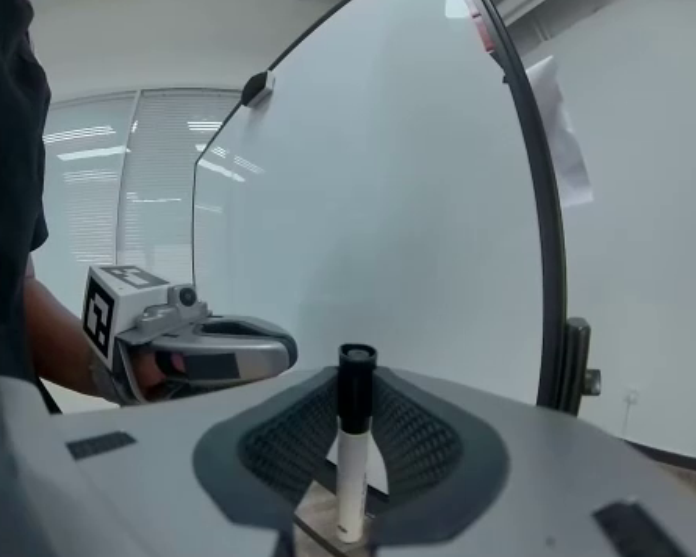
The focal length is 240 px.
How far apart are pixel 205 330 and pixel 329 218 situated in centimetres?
23.6

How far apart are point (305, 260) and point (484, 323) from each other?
0.29 m

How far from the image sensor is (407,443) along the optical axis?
79 mm

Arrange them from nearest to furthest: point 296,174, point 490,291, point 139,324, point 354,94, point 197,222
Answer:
point 139,324
point 490,291
point 354,94
point 296,174
point 197,222

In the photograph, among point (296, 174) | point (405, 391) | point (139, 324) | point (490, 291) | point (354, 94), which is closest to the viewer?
point (405, 391)

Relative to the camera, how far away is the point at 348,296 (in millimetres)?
346

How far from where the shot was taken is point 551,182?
6.25 inches

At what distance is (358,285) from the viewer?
1.081 feet

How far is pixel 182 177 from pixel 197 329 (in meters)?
1.46

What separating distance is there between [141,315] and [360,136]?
0.33 m

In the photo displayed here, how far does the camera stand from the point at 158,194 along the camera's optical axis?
112.3cm

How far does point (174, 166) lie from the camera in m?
1.14

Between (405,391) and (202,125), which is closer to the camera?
(405,391)

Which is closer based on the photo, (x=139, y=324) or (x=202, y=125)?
(x=139, y=324)

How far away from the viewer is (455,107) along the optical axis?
0.676ft

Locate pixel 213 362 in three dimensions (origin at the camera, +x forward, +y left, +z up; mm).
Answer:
(149, 92, -59)

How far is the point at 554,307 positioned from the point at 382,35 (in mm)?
418

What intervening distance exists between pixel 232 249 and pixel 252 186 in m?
0.20

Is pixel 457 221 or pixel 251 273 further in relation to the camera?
pixel 251 273

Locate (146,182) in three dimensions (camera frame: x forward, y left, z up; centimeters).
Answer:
(108.0, 119.8, 53.5)

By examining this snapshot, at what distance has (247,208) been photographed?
1.806 ft

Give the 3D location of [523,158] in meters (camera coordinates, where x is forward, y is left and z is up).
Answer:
(0.174, -0.166, 0.109)

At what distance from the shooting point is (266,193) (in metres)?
0.48
